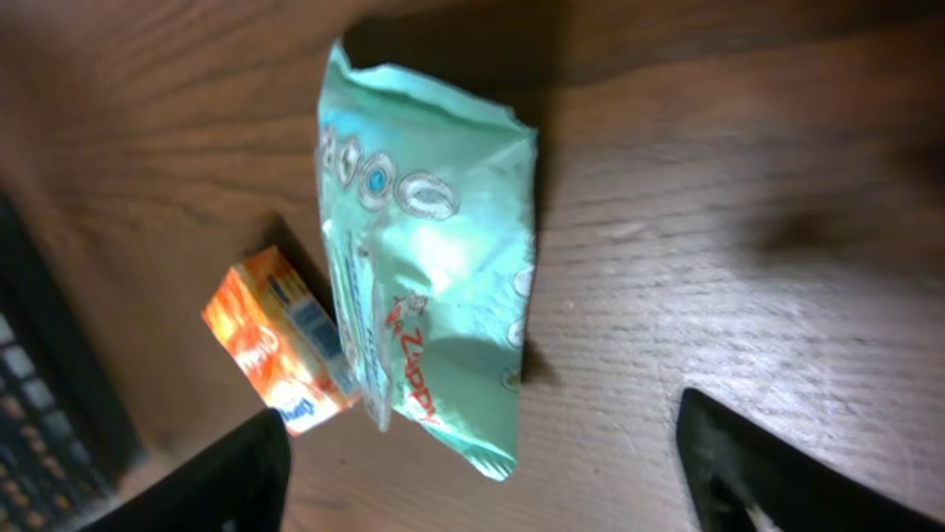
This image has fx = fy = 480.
Operator: Taking x as the pixel column, increasing rightward, which object would argmin over x return: the teal packet near column 424, row 155 or the little orange packet near column 270, row 324?
Robot: the little orange packet
Operator: From the camera's view, a person staring at the little orange packet near column 270, row 324 hears 'look at the teal packet near column 424, row 155'. Which way do they turn, right or left?
Robot: right
Operator: In top-left-origin pixel coordinates, is the y of the teal packet near column 424, row 155 minus the y of the little orange packet near column 270, row 324 negative or positive?
Robot: negative
